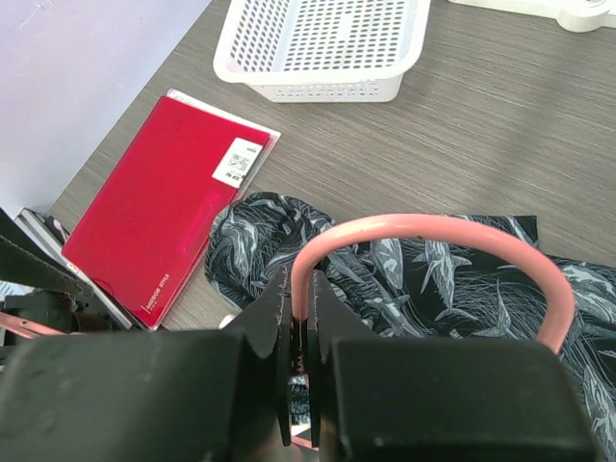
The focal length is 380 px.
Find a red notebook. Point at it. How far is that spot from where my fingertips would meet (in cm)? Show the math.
Where the fingertips would meet: pixel (302, 276), depth: about 14.9 cm
Red notebook: pixel (138, 241), depth: about 55.9 cm
Forward = object depth - fingertip depth = 55.9 - 14.9 = 41.0 cm
Right of the fingertips: about -25.2 cm
Down from the fingertips: about -0.2 cm
Distance = sqrt(forward^2 + right^2 + down^2) = sqrt(41.0^2 + (-25.2)^2 + (-0.2)^2) = 48.1 cm
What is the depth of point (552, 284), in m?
0.10
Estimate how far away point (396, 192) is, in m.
0.47
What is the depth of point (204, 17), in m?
0.69
